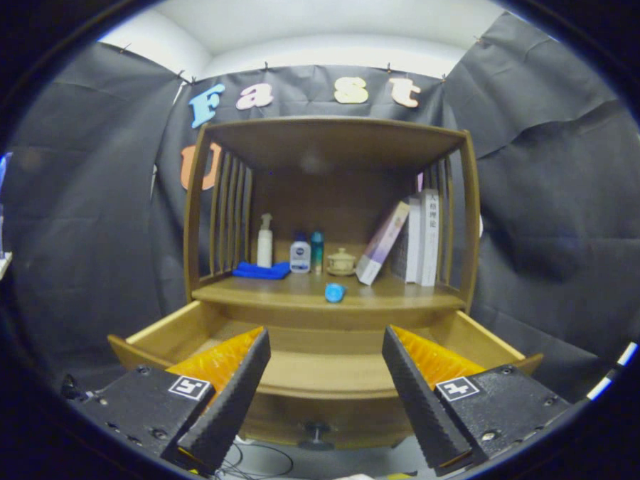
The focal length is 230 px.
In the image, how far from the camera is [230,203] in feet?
1.92

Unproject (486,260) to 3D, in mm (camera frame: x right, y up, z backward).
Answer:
(741, -106, -825)

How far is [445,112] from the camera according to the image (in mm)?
1045

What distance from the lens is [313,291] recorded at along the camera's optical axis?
465 mm

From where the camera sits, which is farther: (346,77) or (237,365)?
(346,77)

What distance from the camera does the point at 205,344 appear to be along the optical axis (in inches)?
14.03

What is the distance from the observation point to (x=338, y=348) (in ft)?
1.26

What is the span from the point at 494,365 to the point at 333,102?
58.95 inches

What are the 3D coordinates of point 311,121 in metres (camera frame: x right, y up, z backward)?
(-0.020, 0.263, -0.386)

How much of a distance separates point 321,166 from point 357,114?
0.78m

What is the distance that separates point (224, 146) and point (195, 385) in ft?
1.89

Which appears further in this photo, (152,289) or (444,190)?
(152,289)

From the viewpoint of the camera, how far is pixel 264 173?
27.86 inches

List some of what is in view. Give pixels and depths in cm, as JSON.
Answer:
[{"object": "white book", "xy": [430, 233], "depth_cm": 48.4}]

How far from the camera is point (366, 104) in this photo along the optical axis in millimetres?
1131

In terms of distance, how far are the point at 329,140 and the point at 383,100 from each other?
1.04 meters

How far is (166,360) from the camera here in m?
0.24

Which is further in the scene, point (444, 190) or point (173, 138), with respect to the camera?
point (173, 138)
